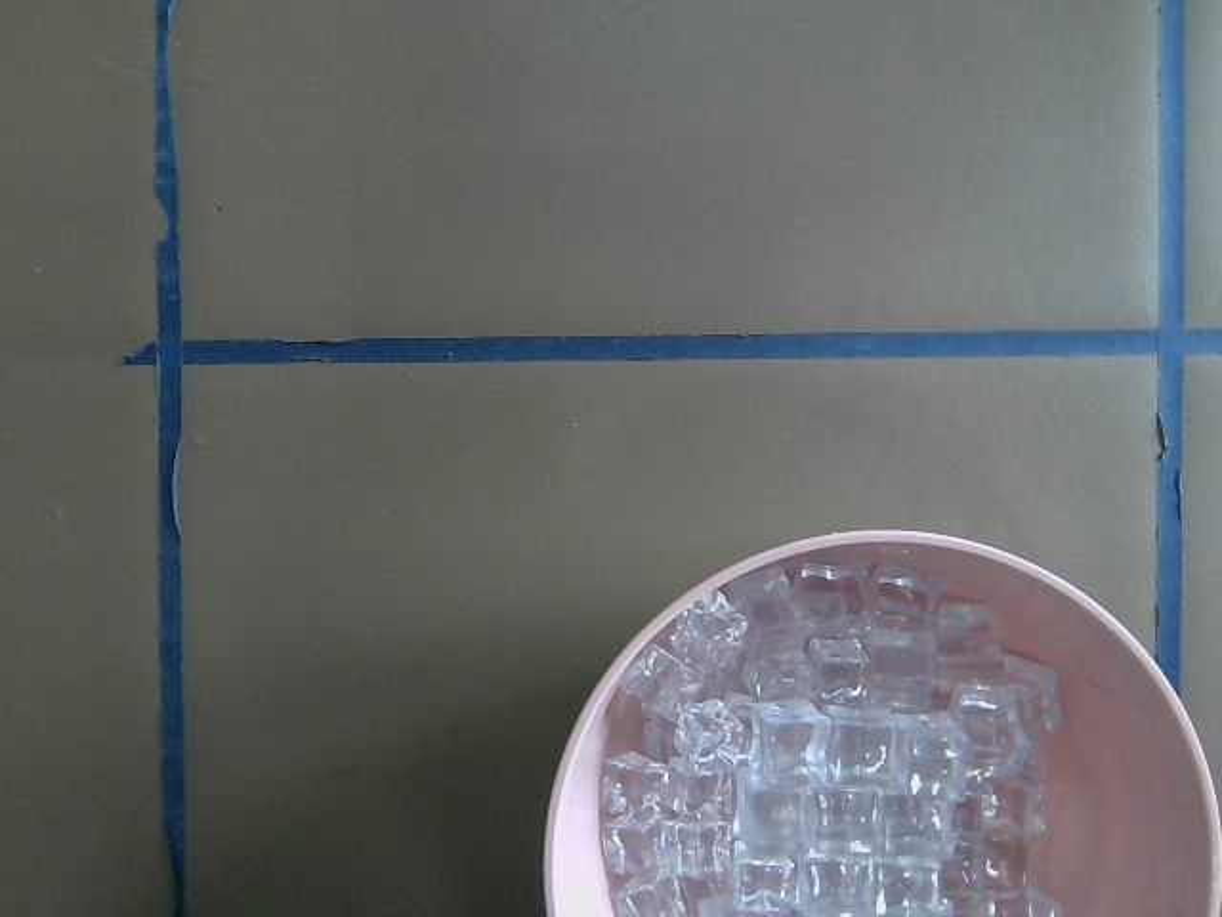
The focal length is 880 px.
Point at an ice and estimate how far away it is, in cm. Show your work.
Position in the image: (837, 660)
Opposite edges: (837, 639), (837, 703)
Size in the image = 703 - 639 = 64 px
Real size: about 2.3 cm
Distance = focal length * real size / size in the image = 880 * 2.3 / 64 = 31.6 cm
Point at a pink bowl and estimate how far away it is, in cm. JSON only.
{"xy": [1131, 849], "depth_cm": 28.9}
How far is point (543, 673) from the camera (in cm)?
36.0
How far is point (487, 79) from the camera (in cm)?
35.4
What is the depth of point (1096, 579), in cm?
35.6
